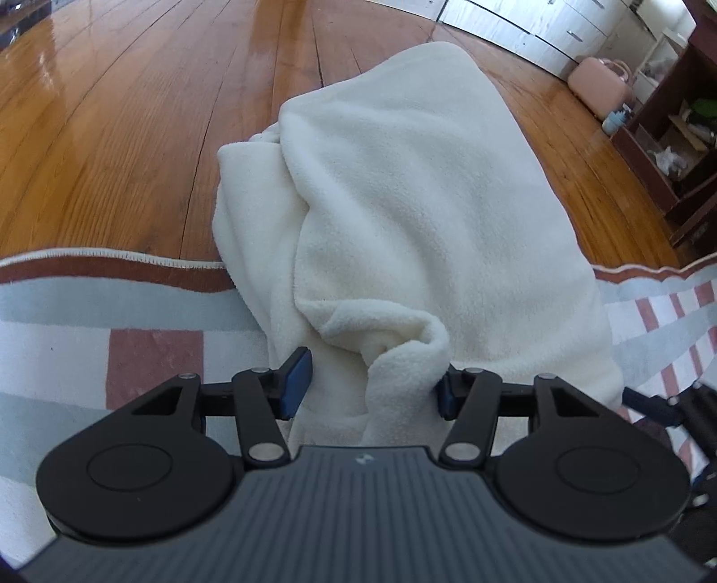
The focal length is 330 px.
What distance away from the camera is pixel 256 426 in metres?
0.071

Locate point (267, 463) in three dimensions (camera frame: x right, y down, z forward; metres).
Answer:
(-0.020, 0.035, 0.058)

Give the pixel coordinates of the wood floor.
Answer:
(134,112)

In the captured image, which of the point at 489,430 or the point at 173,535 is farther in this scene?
the point at 489,430

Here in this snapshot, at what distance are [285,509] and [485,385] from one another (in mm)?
70

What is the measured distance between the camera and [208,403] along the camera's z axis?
8.8 cm

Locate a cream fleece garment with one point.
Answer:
(403,215)

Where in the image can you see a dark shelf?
(672, 148)

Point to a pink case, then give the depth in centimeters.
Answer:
[601, 85], 92.1 centimeters

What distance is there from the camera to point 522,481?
4.9cm

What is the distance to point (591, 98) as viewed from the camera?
38.41 inches

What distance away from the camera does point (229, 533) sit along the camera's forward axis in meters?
0.039

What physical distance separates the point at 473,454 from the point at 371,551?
31 millimetres

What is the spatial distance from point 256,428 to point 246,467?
12 mm

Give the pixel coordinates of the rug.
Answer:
(90,305)

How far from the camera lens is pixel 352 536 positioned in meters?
0.041

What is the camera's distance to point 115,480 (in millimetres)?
42

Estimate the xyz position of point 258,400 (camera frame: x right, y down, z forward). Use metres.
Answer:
(-0.029, 0.030, 0.083)

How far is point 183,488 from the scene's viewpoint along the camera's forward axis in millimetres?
46

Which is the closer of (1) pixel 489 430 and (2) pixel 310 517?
(2) pixel 310 517

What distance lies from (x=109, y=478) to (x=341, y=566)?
4.7 centimetres
